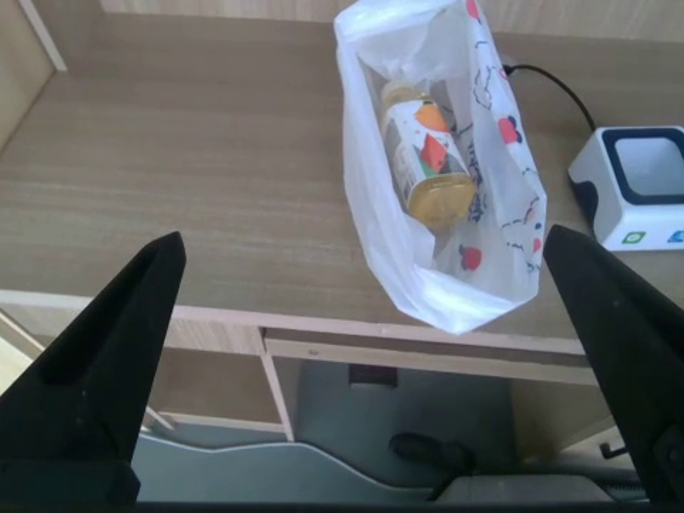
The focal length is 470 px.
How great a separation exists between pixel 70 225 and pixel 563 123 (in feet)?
1.875

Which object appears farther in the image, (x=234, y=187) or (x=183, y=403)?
(x=183, y=403)

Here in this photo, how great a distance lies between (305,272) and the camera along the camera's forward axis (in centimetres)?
44.4

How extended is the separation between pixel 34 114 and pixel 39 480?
62.1 cm

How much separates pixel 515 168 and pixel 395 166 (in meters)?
0.112

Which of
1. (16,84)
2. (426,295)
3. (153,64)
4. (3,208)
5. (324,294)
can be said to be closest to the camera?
(426,295)

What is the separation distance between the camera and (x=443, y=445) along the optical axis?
1024mm

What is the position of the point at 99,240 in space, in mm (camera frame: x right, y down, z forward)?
(-241, -16, 453)

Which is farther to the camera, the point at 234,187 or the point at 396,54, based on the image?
the point at 396,54

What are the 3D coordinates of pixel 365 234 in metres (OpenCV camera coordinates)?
(0.020, -0.019, 0.412)

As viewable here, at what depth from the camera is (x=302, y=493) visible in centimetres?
97.0

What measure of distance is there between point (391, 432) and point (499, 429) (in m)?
0.239

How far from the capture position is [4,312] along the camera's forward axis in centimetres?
51.9

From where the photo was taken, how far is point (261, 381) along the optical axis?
97.1 centimetres

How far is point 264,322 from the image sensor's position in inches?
16.71

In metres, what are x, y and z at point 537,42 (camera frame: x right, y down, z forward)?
(0.273, -0.300, 0.676)

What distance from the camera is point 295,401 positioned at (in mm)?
942

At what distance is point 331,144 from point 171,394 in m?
0.669

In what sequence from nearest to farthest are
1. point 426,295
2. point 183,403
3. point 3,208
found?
1. point 426,295
2. point 3,208
3. point 183,403

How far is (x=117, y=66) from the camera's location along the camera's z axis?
0.607m

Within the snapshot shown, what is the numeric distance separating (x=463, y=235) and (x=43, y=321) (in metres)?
0.462

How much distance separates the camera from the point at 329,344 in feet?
1.649

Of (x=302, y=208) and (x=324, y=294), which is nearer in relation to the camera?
(x=324, y=294)
